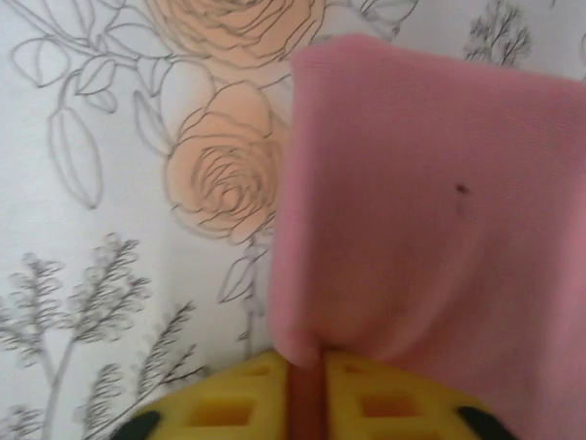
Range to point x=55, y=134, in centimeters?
7.6 cm
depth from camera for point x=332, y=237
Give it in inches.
3.4 in
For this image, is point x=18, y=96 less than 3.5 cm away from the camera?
No
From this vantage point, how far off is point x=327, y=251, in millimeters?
86 mm
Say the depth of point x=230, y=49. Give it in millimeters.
79 mm
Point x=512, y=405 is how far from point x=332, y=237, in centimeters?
7.5 cm
